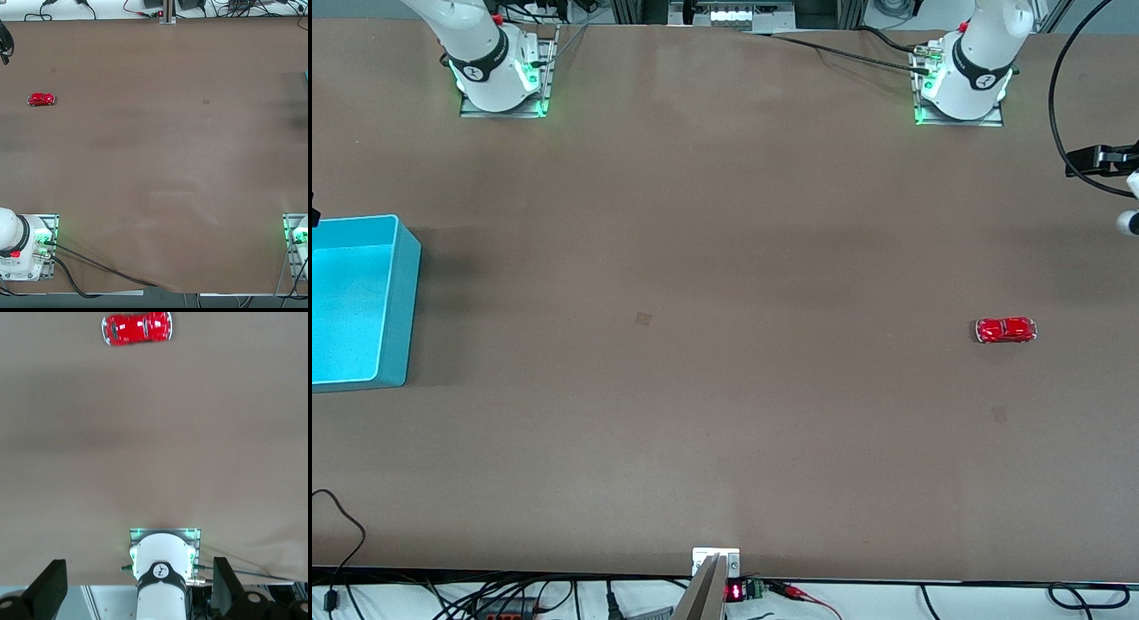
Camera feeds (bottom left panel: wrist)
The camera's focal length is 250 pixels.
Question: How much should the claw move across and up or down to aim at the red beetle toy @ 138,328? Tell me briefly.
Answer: Just 2.1 cm to the left and 27.0 cm up.

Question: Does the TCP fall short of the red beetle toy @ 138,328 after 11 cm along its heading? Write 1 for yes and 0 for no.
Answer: 1

